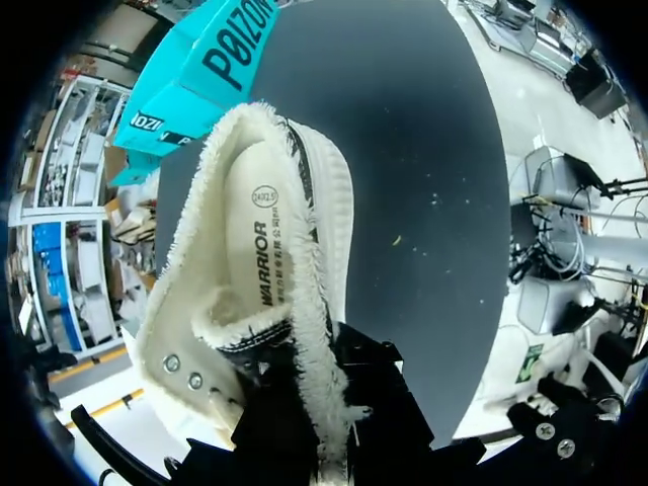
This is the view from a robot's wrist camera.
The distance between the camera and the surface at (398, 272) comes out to 10 inches.
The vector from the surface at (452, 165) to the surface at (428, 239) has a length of 4 inches.
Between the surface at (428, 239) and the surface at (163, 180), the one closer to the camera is the surface at (428, 239).
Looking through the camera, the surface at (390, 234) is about 10 inches away.
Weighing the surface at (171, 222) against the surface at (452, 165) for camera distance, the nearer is the surface at (452, 165).
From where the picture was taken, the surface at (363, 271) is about 10 inches away.
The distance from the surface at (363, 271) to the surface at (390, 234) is 2 inches.
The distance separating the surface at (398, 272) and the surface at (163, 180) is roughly 21 inches.
